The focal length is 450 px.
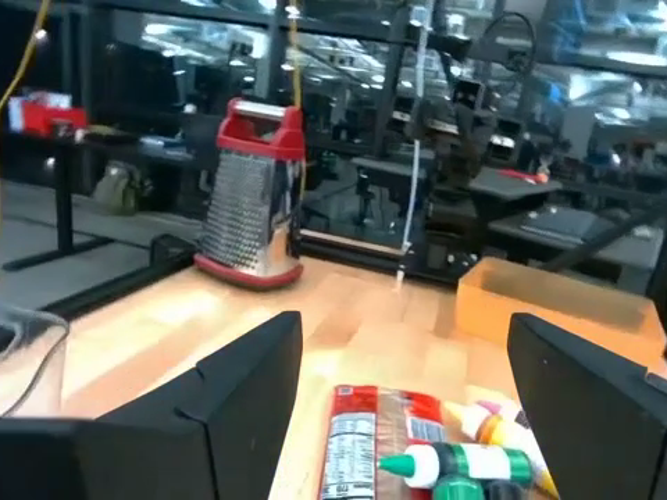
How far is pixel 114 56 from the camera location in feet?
12.031

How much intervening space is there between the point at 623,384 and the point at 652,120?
4008mm

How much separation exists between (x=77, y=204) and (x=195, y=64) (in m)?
1.582

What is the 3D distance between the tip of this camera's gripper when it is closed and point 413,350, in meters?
0.462

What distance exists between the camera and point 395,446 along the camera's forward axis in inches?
14.13

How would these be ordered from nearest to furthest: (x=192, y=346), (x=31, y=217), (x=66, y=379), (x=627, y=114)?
(x=66, y=379)
(x=192, y=346)
(x=627, y=114)
(x=31, y=217)

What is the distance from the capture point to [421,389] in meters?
0.471

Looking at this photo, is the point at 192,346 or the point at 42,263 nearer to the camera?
the point at 192,346

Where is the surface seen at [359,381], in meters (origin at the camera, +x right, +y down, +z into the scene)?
(0.028, 0.138, 0.471)

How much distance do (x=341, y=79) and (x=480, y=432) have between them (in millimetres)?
3423

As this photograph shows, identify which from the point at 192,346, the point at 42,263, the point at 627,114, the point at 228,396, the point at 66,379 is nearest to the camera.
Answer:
the point at 228,396

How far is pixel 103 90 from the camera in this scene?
3718 millimetres

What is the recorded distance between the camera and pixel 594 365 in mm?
73

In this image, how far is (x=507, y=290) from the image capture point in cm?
73.3

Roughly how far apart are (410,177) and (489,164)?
0.613 meters

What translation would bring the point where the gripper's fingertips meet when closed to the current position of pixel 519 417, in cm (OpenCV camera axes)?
(15.0, 13.1, 28.4)

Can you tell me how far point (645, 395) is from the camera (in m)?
0.063

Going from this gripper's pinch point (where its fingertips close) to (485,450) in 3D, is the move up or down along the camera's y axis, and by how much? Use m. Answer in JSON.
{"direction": "down", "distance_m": 0.133}

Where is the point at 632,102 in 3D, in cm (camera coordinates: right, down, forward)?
(224.6, -111.1, 321.7)

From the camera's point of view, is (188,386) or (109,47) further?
(109,47)

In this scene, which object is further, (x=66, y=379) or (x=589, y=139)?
(x=589, y=139)

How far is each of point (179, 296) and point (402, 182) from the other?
2.507 ft

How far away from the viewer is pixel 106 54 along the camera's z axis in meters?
3.670

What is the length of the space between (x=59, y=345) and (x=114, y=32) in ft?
13.350

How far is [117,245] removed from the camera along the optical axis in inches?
126.96

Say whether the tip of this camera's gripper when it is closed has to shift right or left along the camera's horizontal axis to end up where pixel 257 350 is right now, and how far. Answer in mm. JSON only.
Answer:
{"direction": "left", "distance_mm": 31}

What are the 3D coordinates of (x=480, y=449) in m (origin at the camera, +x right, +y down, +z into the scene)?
(0.112, 0.152, 0.334)
